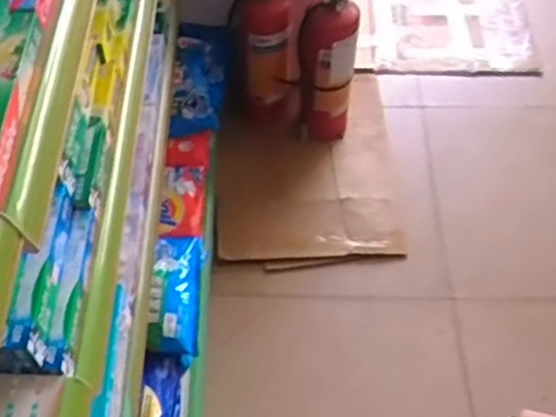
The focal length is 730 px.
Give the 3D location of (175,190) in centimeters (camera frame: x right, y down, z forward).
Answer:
(-24.3, -4.1, 171.1)

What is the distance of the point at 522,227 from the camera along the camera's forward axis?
6.086ft

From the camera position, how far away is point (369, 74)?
215.7 centimetres

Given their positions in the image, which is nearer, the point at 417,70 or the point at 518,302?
the point at 518,302

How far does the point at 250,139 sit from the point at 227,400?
670 mm

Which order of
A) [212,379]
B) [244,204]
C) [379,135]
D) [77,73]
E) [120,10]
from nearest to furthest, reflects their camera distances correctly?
[77,73] → [120,10] → [212,379] → [244,204] → [379,135]

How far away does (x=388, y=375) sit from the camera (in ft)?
5.587

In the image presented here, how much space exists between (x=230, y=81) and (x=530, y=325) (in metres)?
0.933

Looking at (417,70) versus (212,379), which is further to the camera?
(417,70)

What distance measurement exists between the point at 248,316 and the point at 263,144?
46.3cm

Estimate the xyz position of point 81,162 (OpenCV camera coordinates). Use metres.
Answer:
(-0.238, -0.056, 0.864)

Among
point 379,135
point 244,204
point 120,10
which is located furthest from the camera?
point 379,135

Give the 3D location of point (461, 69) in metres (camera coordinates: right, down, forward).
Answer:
(0.509, -0.392, 2.137)

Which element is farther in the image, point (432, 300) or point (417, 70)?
point (417, 70)

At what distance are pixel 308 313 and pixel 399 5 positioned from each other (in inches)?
42.06

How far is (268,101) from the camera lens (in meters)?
1.963

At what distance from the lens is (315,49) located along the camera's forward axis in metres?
1.781

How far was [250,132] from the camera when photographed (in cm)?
193.1

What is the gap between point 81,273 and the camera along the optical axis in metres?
0.808

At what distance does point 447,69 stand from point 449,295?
2.341 ft

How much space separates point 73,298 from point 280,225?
1076 millimetres

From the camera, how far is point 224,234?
5.863ft

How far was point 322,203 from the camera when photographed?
1.877 meters
